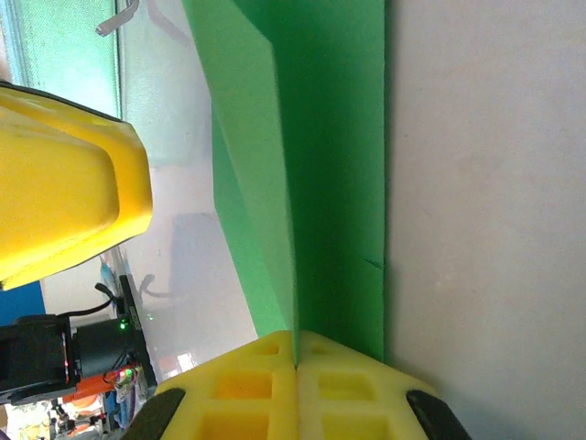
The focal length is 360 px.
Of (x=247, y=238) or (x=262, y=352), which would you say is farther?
(x=247, y=238)

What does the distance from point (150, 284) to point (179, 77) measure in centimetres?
21.6

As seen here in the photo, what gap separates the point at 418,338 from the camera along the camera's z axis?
0.232ft

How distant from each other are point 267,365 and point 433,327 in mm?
33

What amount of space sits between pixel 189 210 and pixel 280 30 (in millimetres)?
129

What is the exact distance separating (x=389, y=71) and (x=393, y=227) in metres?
0.031

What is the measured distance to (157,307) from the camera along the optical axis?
0.324 metres

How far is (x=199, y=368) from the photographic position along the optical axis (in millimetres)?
71

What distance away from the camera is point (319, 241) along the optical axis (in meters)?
0.093

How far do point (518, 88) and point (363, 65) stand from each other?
3.2 cm

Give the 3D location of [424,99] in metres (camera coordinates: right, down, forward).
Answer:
(0.024, -0.022, 0.064)

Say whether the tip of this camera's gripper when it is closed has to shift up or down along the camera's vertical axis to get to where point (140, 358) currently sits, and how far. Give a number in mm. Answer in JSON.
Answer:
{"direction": "down", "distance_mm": 124}

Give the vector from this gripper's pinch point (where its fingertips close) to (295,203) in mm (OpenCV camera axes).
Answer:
(0, -38, 5)

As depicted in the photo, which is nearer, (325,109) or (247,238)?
(325,109)

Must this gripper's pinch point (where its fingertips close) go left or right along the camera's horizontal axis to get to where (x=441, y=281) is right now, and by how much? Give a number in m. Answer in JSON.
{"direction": "right", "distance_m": 0.026}

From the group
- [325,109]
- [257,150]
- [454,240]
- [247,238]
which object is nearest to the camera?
[454,240]

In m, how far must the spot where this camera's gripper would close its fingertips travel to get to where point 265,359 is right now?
0.021

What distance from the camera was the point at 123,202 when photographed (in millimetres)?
81

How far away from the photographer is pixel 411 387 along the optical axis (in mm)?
64

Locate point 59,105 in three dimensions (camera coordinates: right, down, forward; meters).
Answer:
(-0.065, -0.032, 0.100)

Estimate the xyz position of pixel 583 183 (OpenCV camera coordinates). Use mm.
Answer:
(37, -5, 45)

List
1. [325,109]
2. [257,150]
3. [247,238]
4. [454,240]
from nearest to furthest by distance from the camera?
[454,240] → [325,109] → [257,150] → [247,238]

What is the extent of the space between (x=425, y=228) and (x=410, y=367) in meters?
0.029

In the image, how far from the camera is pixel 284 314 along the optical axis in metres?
0.109

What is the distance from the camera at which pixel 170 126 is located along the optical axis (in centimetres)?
21.6

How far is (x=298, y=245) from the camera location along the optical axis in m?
0.100

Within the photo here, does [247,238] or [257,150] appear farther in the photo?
[247,238]
